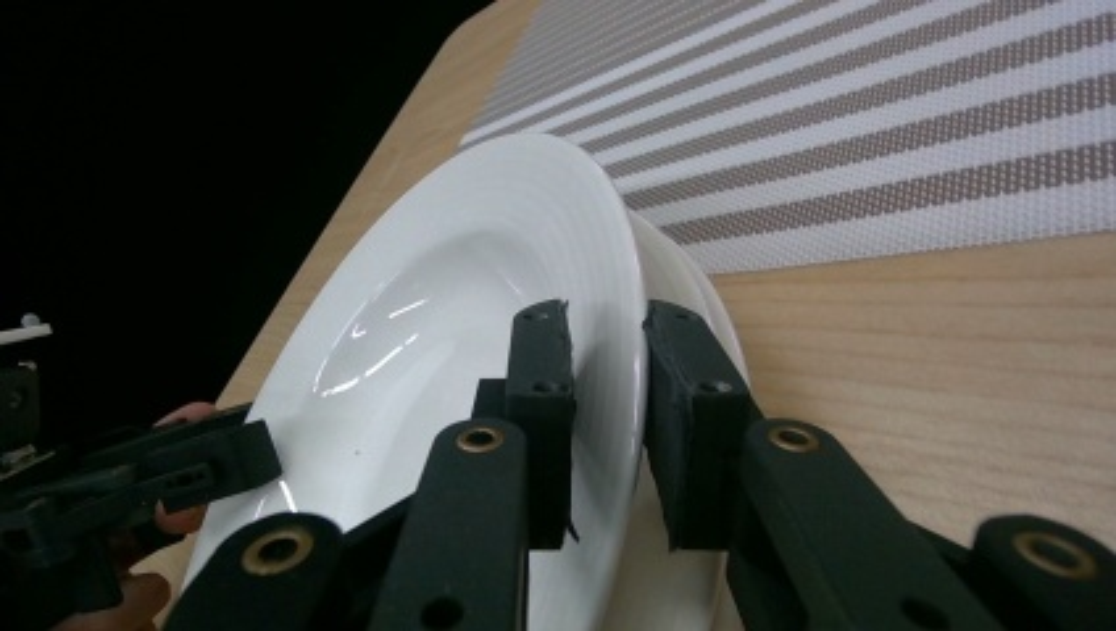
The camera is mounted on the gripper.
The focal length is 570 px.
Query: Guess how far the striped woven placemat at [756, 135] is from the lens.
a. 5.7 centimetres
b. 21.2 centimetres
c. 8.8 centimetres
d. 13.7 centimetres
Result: b. 21.2 centimetres
